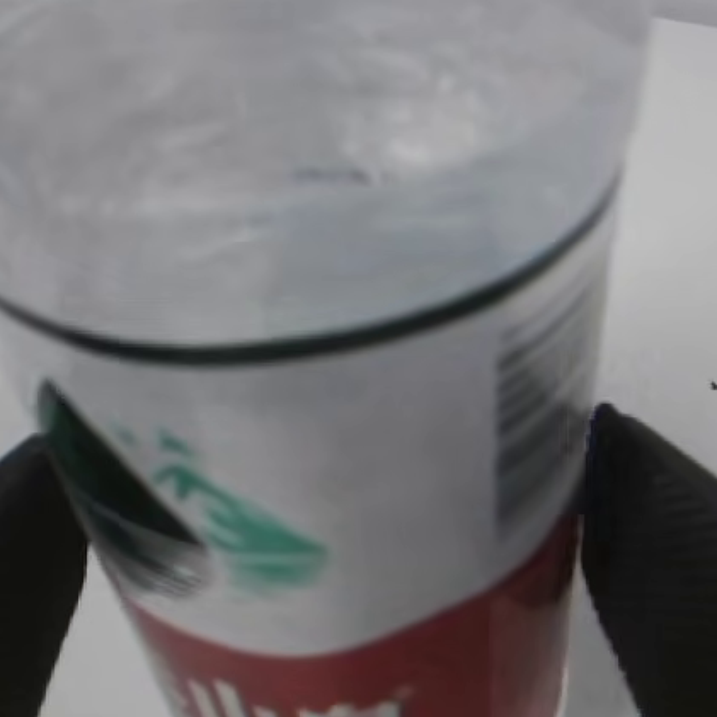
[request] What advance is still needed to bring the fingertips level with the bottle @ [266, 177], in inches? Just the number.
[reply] 8.3
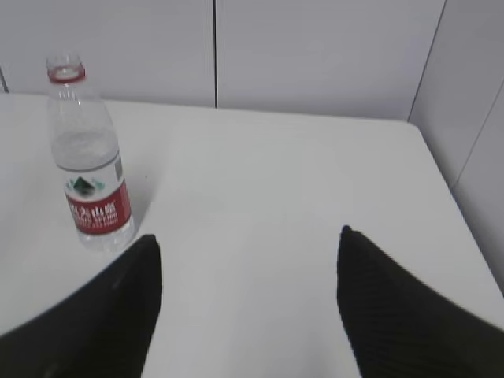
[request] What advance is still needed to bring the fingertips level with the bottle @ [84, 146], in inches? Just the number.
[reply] 9.8
